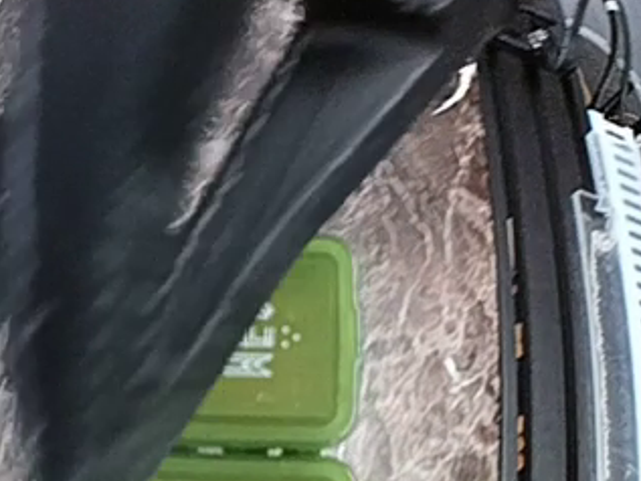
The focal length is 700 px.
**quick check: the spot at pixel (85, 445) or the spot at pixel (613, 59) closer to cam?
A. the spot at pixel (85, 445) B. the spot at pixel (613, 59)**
A.

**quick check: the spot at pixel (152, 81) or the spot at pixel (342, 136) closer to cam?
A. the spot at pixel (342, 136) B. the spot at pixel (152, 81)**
B.

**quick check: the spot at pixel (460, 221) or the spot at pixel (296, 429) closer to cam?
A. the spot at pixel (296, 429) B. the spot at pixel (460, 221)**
A.

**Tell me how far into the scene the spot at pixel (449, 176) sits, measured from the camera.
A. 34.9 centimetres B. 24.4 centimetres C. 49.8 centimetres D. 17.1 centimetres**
A.

